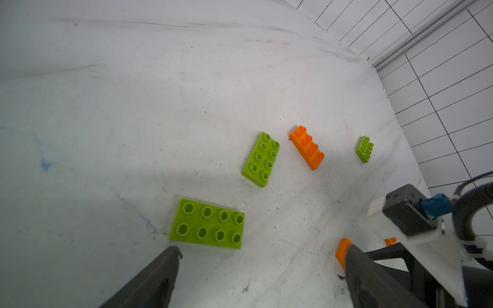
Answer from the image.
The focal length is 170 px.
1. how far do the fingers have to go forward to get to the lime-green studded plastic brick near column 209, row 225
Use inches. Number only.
1.9
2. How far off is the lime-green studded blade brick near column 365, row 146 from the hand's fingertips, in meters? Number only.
0.370
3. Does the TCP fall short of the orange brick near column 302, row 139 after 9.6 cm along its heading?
yes
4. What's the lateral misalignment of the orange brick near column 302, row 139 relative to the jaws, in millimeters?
74 to the right
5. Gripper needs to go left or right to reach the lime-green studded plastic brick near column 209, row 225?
left
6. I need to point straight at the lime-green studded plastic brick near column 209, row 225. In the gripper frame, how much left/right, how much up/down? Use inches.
1.6 to the left, then 1.3 down
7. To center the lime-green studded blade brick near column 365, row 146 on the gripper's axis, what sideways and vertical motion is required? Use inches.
9.4 to the right, then 2.6 down
